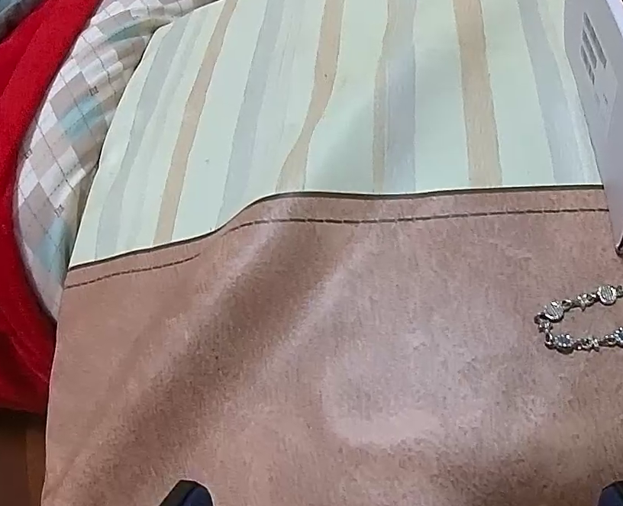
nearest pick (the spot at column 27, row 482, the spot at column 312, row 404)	the spot at column 312, row 404
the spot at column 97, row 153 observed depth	0.294 meters
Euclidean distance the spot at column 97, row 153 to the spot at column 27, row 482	0.881 meters
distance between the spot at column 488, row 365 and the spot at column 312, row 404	0.067 meters
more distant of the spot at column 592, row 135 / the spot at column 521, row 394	the spot at column 592, row 135
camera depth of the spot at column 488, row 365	0.152 meters
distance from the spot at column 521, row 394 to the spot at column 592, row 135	0.114 meters
